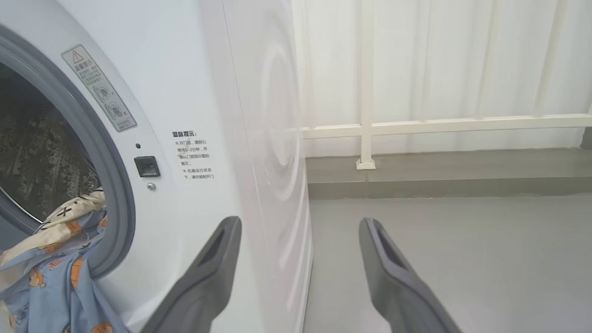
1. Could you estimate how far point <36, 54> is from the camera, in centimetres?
28 centimetres.
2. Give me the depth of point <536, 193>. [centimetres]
103 centimetres.
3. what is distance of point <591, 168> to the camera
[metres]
1.03 metres.
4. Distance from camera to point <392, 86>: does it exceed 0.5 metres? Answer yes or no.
Yes.
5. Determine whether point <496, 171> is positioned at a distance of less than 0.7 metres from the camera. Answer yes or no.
No.
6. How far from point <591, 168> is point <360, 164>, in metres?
0.80 metres.
